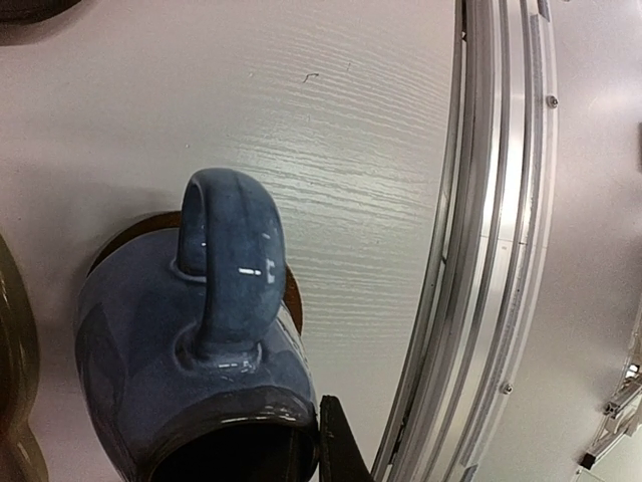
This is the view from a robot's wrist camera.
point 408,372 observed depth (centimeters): 21.5
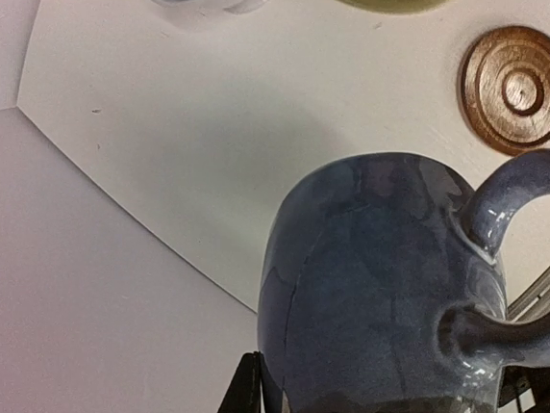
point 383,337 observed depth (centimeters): 6.9
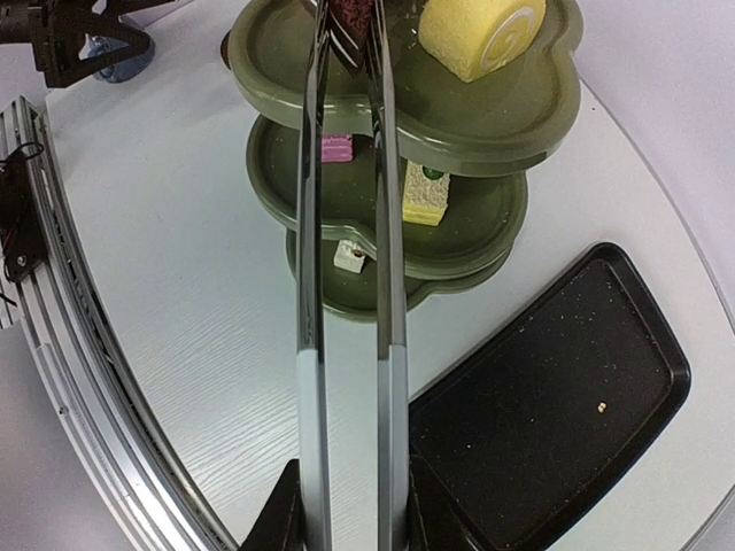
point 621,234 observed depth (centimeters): 42.4
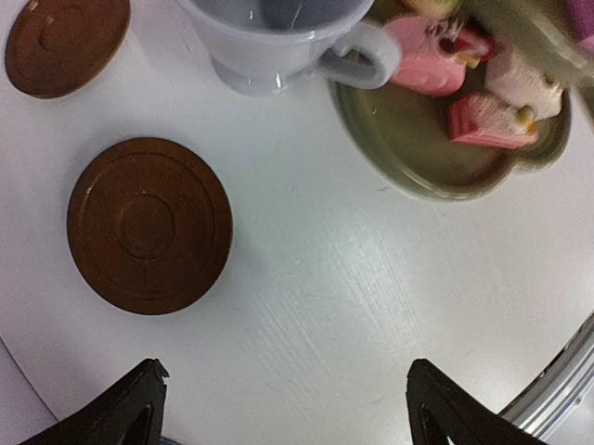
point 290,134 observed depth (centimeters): 18.8
